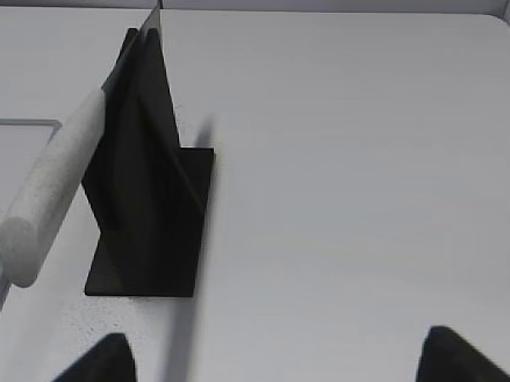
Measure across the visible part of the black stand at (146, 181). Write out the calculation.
True size ≈ 17.7 cm
Opposite edges: (129, 295), (164, 64)
Size in the image = sqrt((164 - 129)^2 + (295 - 64)^2) = 234 px
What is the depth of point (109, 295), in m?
0.412
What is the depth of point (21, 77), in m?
0.566
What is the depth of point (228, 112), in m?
0.536
